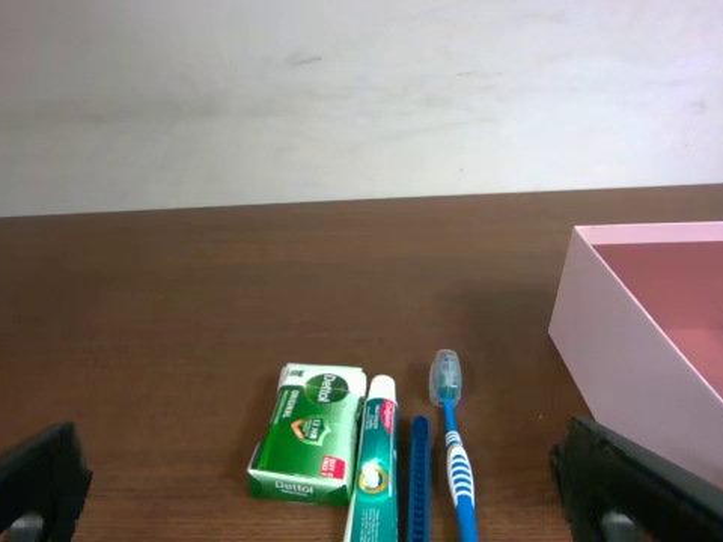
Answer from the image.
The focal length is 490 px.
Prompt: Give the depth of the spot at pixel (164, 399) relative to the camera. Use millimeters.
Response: I'd say 339 mm.

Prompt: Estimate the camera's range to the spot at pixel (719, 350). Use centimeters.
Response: Roughly 37.6 cm.

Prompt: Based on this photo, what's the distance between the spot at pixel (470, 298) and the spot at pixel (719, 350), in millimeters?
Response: Straight line: 182 mm.

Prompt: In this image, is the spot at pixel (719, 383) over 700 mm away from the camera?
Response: No

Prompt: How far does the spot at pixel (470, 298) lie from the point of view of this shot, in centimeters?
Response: The spot at pixel (470, 298) sits about 44.1 cm away.

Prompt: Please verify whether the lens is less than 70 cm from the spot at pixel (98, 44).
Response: Yes

